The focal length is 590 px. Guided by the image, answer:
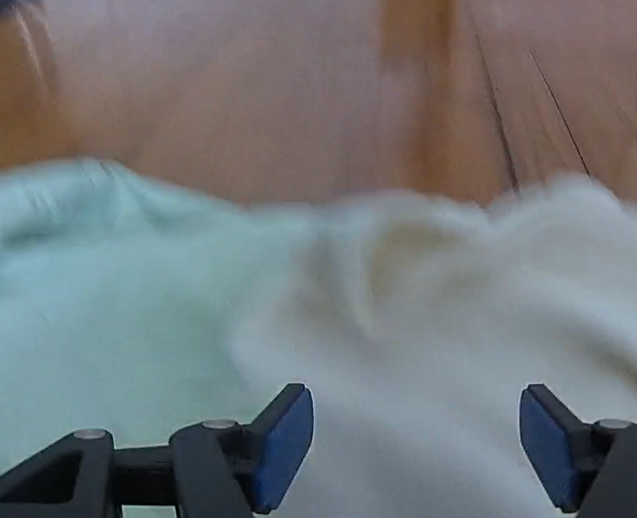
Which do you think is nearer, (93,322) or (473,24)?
(93,322)

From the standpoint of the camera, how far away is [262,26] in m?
0.753

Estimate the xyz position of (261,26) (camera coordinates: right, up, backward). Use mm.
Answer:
(-83, 309, -753)

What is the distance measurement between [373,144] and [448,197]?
0.095 meters

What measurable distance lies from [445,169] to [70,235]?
0.937ft

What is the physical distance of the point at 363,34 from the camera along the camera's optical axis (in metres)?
0.713

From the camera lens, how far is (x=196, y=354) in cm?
29.9

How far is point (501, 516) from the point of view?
0.170 m

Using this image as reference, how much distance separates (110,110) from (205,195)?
0.216 metres

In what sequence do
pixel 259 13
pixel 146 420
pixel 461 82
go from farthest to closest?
1. pixel 259 13
2. pixel 461 82
3. pixel 146 420

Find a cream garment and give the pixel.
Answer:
(561,324)

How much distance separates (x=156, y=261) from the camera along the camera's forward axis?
1.140ft

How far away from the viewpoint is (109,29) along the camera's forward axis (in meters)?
0.807

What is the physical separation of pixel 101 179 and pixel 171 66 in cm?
31.5

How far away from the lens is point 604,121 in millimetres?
526

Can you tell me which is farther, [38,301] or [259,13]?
[259,13]

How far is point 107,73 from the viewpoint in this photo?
26.34 inches

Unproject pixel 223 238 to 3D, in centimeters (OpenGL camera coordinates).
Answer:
(-5.7, 1.3, -35.5)
